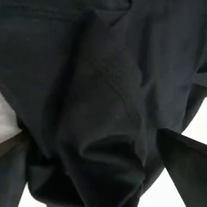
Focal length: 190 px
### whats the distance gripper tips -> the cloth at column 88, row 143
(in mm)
6

